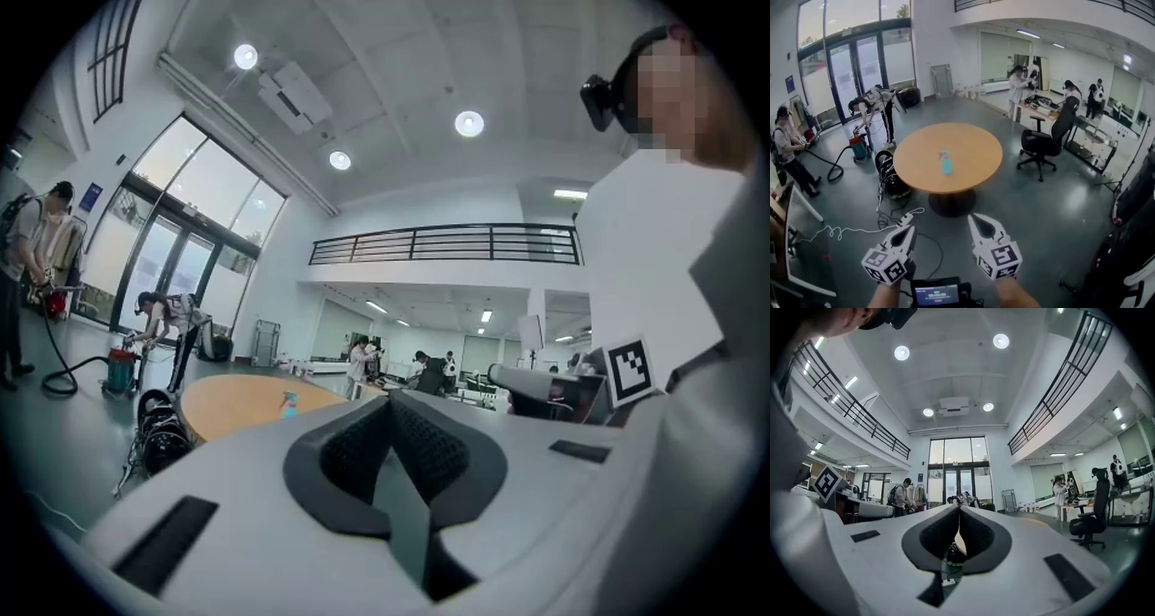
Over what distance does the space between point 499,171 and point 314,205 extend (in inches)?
179.57

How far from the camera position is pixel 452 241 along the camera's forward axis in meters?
3.076

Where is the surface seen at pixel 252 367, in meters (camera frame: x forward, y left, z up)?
(3.330, 2.815, -1.268)

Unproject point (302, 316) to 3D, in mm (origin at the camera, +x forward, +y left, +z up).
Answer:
(4672, 2209, -216)

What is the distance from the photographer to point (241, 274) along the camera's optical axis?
3.378 meters

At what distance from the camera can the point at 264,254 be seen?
3.594 metres

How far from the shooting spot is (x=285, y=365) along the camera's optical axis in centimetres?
404.6

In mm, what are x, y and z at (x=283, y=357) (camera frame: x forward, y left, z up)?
(4163, 2537, -1236)

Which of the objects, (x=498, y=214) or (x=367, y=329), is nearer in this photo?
(x=498, y=214)

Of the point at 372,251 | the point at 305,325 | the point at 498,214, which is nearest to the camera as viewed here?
the point at 498,214

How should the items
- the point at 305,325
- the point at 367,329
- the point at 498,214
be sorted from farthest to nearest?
the point at 367,329
the point at 305,325
the point at 498,214

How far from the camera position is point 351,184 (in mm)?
4510

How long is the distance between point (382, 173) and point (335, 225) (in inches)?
73.63

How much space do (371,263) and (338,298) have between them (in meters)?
2.810

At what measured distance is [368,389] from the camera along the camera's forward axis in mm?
2837

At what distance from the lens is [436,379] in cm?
170.0

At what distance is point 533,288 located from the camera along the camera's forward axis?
213.9 centimetres

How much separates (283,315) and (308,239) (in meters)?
2.086

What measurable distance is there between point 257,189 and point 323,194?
171.3 cm

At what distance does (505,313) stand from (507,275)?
2.037 meters

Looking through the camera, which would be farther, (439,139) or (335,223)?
(335,223)

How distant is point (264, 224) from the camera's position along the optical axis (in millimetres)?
3637

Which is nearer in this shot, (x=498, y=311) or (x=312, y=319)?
(x=498, y=311)
